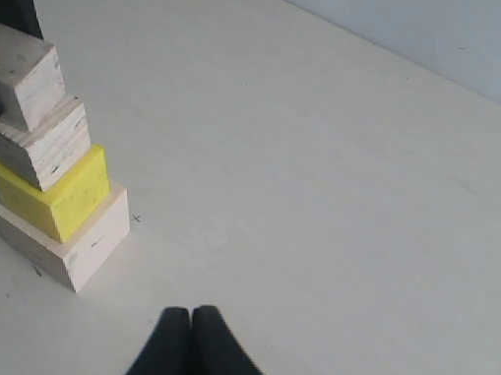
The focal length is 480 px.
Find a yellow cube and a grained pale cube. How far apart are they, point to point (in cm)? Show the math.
Yellow cube: at (58, 210), depth ~ 34.6 cm
Grained pale cube: at (19, 64), depth ~ 27.3 cm
Offset across the image ~ 8.2 cm
Depth offset = 34.6 - 27.3 = 7.3 cm
Total distance = sqrt(offset across the image**2 + depth offset**2) = sqrt(8.2**2 + 7.3**2) = 11.0 cm
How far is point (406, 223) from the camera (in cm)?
50.5
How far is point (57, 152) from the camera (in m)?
0.320
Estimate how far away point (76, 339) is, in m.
0.429
